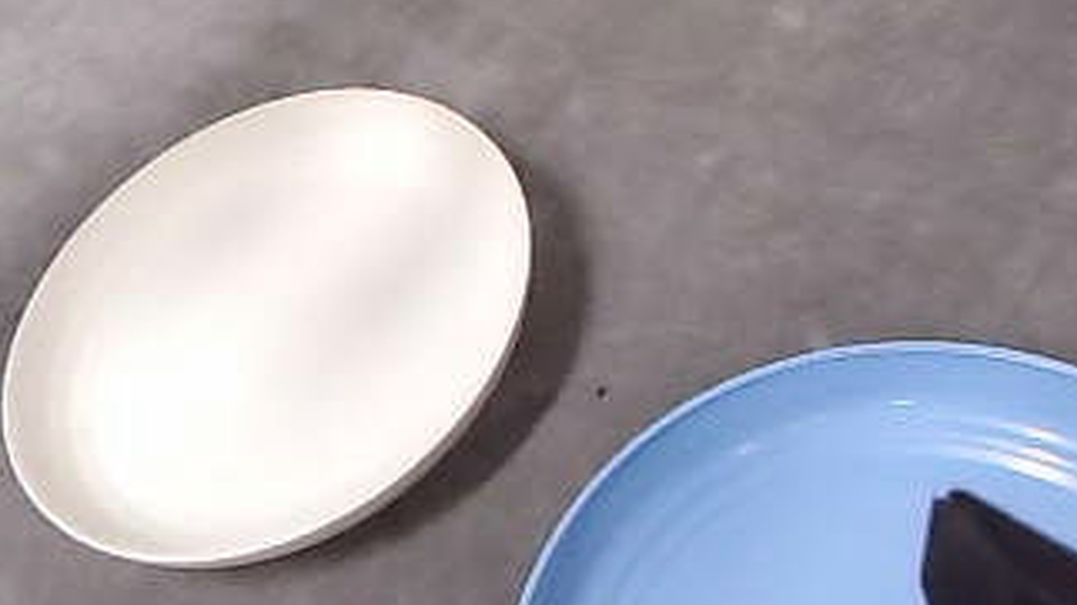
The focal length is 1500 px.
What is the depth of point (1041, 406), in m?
0.398
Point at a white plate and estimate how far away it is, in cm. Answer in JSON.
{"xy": [265, 335], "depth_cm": 53.6}
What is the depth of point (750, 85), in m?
0.530
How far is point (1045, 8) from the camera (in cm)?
50.0
